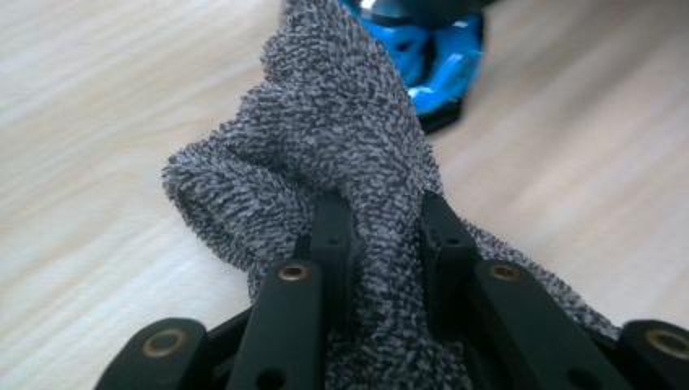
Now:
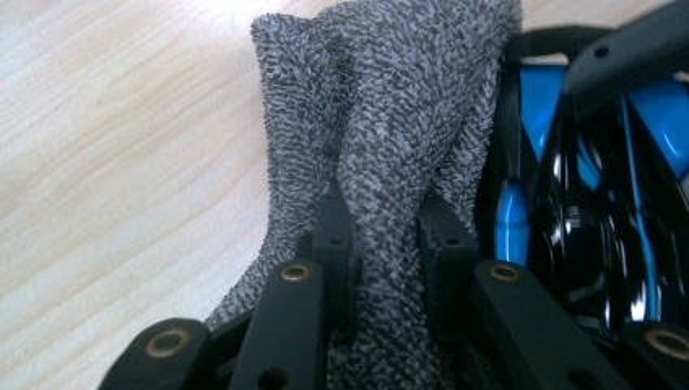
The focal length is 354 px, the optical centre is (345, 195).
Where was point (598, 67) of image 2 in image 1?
moved
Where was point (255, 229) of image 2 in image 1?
out of view
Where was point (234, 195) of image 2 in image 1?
out of view
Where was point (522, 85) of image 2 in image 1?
moved
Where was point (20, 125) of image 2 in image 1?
out of view
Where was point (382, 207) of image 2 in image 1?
moved
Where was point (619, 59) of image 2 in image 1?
moved
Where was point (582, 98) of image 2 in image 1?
moved
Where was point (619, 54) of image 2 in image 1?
moved
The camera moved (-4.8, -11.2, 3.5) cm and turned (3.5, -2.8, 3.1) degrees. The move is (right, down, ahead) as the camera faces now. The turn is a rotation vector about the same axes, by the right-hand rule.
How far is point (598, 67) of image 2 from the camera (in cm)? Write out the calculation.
Same point in image 1: it moved, so can't triangulate
Depth ≈ 8.9 cm
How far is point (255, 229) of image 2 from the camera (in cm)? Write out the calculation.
Same point in image 1: out of view, so can't triangulate
Depth ≈ 12.4 cm
